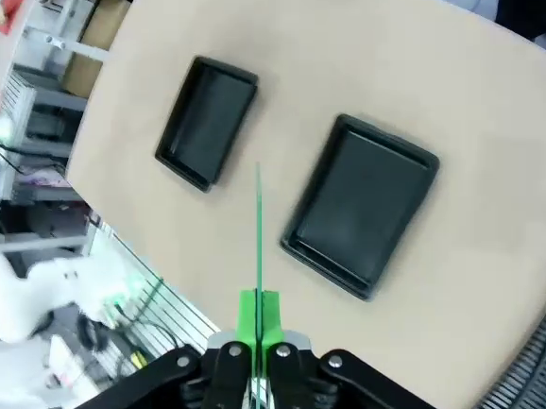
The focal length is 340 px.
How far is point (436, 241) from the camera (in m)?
0.365
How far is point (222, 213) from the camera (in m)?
0.521
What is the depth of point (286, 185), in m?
0.466
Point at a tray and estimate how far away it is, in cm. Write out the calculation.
Location: (372, 178)
Edge pixels: (309, 184), (403, 229)
Span in pixels = √((403 - 309)² + (229 - 184)²) = 104 px
Physical span ≈ 13.0 cm
Depth = focal length · physical span / span in pixels = 340 · 13.0 / 104 = 42.5 cm
